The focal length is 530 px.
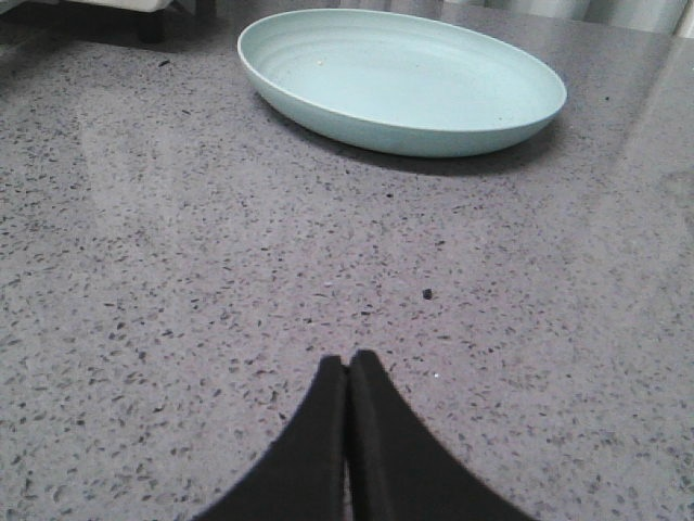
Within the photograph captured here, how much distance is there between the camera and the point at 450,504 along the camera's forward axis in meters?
0.063

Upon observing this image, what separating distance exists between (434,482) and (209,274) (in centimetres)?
14.3

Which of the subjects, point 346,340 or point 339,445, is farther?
point 346,340

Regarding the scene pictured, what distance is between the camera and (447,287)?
8.08 inches

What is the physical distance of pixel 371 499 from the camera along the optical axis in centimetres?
6.5

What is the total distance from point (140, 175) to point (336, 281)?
108 millimetres

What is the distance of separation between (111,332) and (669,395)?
0.181m

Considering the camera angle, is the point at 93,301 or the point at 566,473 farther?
the point at 93,301

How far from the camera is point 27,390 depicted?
0.487 ft

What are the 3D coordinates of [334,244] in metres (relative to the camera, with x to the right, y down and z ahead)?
(-0.007, -0.002, 0.218)

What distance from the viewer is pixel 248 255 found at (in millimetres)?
205

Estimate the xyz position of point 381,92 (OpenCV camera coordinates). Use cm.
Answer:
(1.9, -10.1, 34.5)

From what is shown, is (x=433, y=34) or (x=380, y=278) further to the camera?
(x=433, y=34)

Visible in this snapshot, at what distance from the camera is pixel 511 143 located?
0.285 metres

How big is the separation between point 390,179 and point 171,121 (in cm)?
12.2

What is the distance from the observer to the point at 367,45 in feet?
1.336

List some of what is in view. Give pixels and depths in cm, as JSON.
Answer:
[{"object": "plate", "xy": [401, 81], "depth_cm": 36.5}]

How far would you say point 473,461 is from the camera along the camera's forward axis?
5.83 inches
